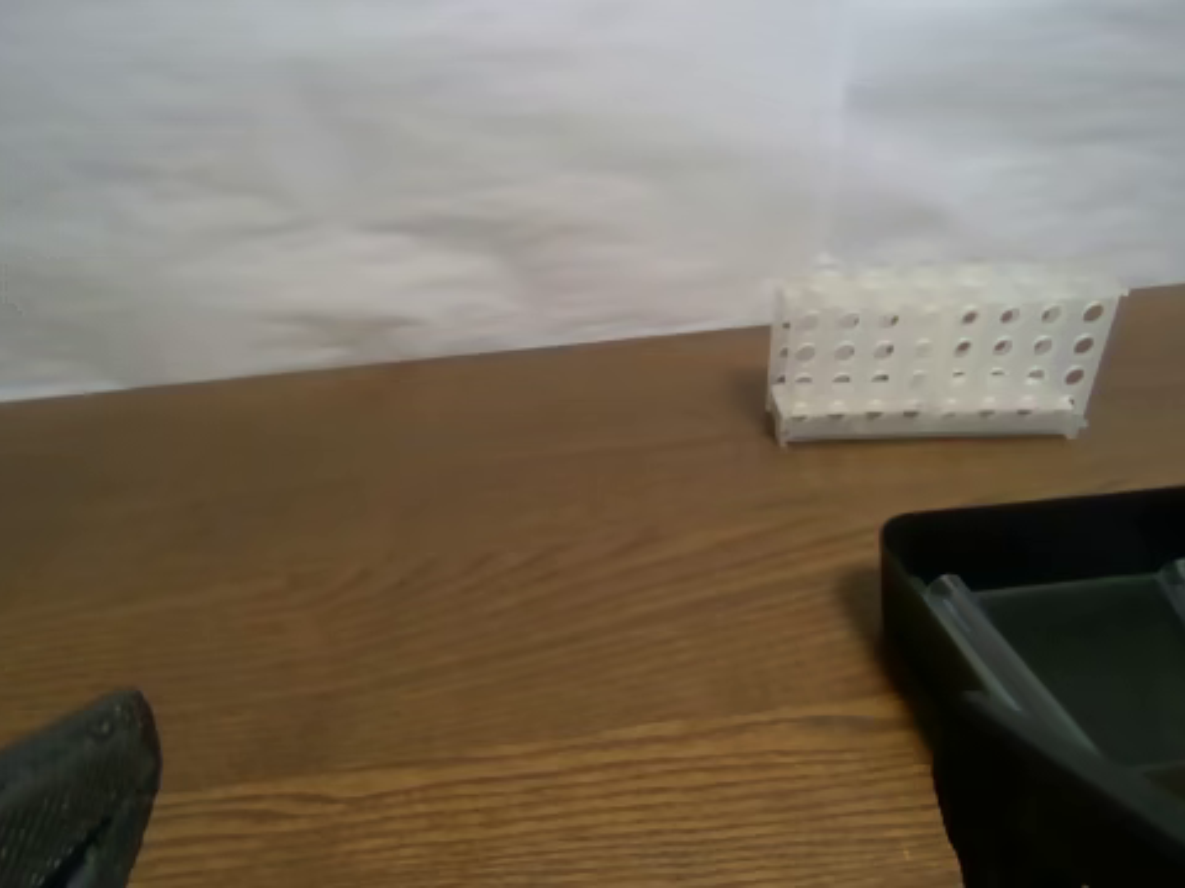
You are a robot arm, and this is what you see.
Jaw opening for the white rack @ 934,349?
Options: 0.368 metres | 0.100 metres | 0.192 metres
0.100 metres
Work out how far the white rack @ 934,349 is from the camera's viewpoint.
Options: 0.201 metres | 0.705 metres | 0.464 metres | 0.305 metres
0.464 metres
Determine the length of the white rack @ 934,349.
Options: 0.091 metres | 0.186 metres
0.186 metres
